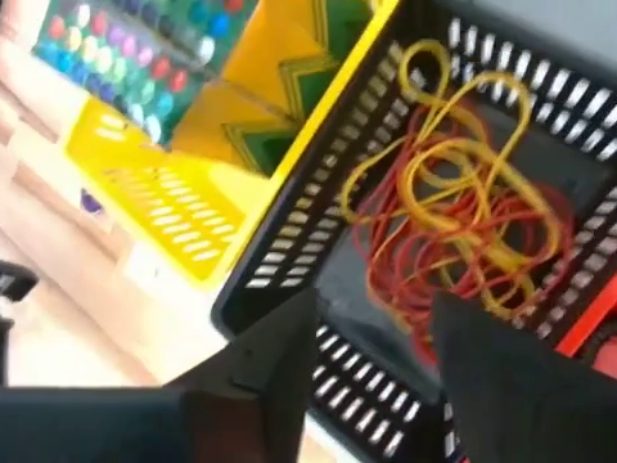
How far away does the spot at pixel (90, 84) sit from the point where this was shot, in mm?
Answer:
139 mm.
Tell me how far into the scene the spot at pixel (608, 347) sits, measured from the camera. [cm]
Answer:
16 cm.
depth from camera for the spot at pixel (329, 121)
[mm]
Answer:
157 mm.
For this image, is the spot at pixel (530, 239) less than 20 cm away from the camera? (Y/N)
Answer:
Y.
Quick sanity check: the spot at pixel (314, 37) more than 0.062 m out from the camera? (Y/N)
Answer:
Y.
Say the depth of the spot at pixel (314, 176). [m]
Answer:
0.17 m.
